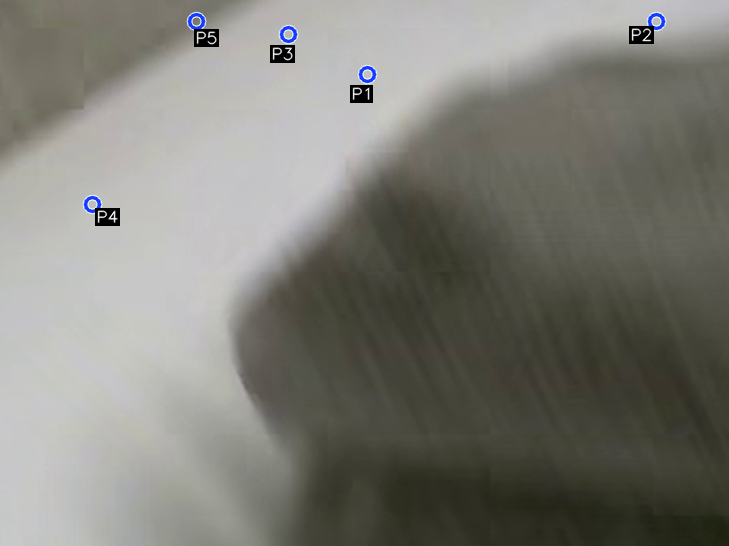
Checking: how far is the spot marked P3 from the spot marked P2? about 27 cm
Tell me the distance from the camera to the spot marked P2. about 39 cm
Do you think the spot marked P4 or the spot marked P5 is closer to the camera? the spot marked P4
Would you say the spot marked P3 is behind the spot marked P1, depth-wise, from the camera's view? yes
